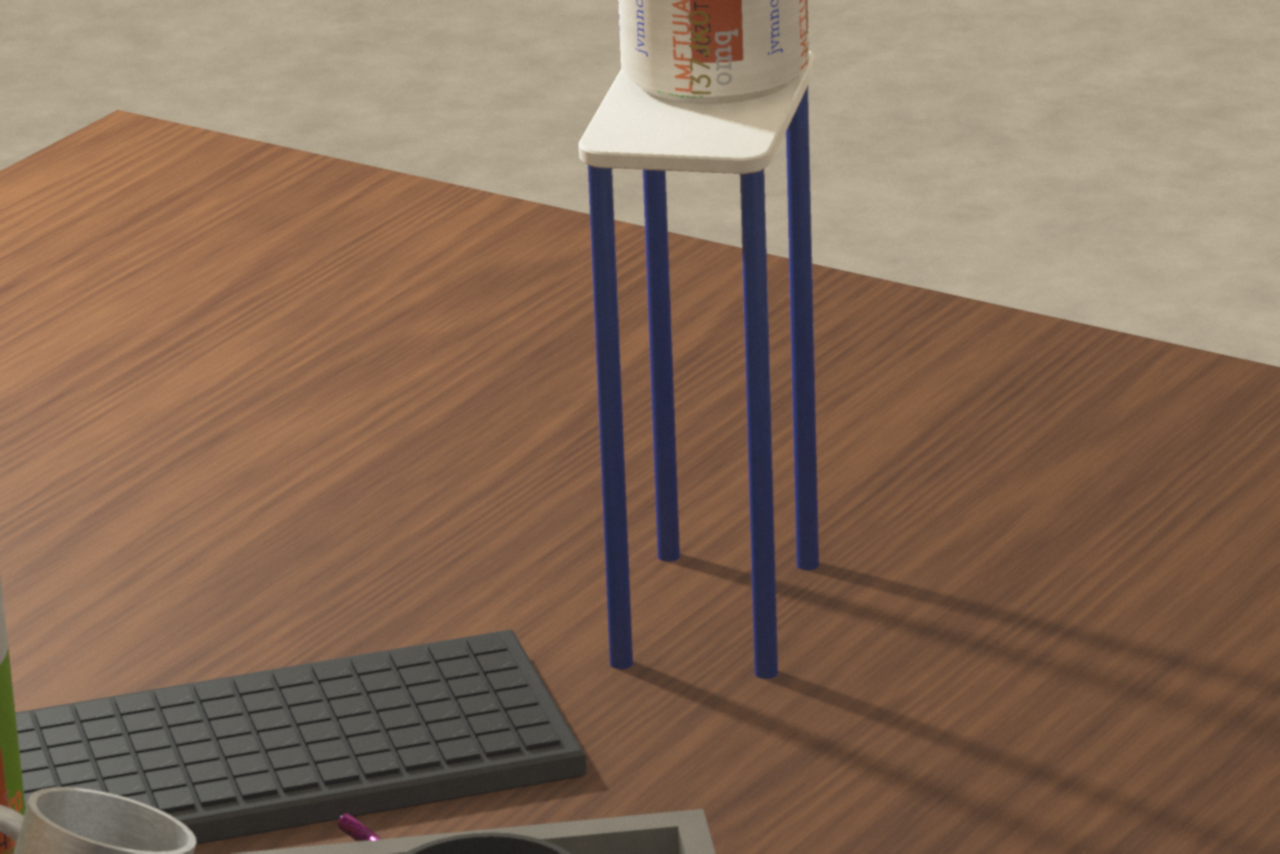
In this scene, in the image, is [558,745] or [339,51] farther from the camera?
[339,51]

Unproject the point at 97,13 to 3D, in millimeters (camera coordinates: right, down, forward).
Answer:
(-632, -482, 5501)

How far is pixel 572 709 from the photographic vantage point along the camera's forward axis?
2.230 meters

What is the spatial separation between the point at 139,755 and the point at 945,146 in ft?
9.685

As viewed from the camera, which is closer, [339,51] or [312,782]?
[312,782]

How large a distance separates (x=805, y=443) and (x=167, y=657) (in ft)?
1.079

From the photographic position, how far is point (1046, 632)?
89.86 inches

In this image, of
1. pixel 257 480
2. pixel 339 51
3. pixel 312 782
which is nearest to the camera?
pixel 312 782

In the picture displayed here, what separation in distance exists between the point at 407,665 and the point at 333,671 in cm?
3.5

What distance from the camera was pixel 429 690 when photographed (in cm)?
221.7

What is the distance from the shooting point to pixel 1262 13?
17.589ft

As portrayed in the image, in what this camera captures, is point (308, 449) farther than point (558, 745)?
Yes

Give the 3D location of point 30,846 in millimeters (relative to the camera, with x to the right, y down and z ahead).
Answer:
(-241, 166, 1868)

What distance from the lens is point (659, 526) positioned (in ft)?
7.738

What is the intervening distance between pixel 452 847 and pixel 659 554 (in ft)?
1.611

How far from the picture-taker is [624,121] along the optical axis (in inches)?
85.55

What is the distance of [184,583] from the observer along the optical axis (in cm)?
236.3

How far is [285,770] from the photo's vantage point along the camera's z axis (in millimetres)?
2153

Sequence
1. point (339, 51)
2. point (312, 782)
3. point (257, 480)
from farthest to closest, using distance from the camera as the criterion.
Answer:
1. point (339, 51)
2. point (257, 480)
3. point (312, 782)

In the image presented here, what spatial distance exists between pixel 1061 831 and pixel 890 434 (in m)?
0.421

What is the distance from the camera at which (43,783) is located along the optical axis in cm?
215.0

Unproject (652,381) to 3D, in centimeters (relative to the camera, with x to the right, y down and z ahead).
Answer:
(0.6, -2.2, 232.5)

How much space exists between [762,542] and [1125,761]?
200mm
